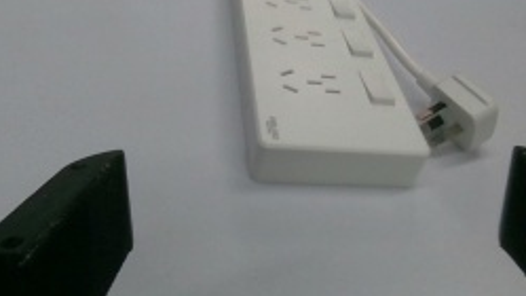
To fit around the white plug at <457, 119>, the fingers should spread 35mm.
